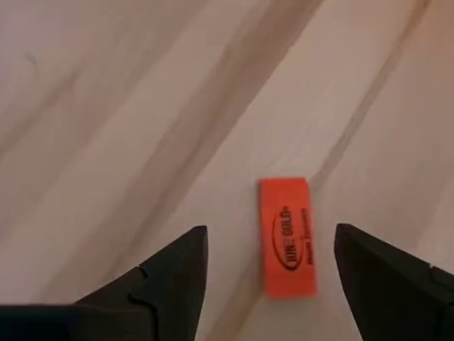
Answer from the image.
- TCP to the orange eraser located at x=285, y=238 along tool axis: 1.8 centimetres
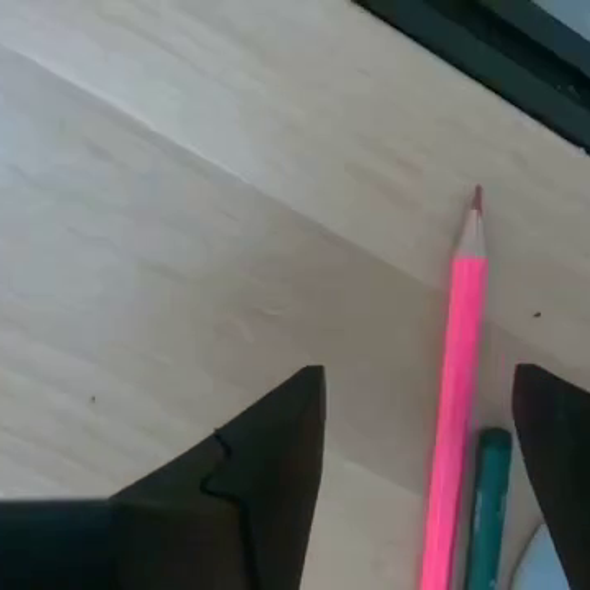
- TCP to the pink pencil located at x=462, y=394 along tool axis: 1.6 centimetres
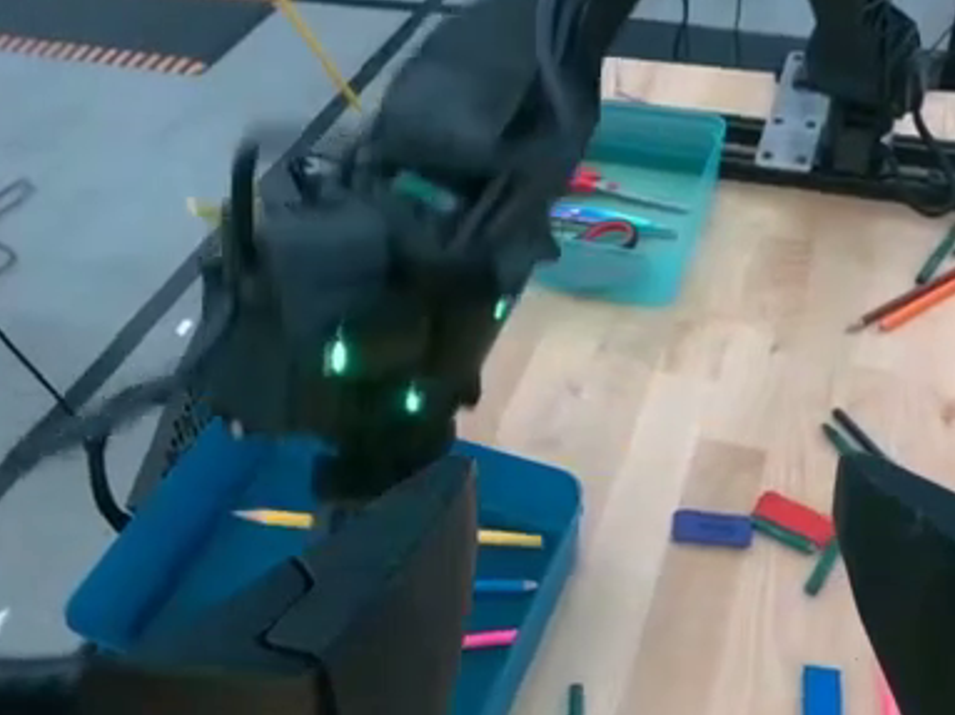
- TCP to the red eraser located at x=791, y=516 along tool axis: 35.5 centimetres
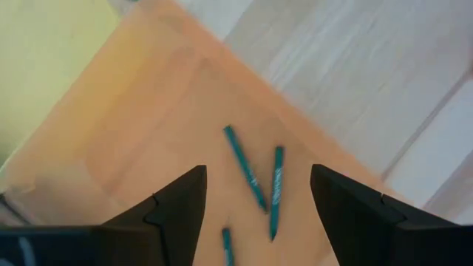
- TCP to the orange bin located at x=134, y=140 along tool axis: 11.9 centimetres
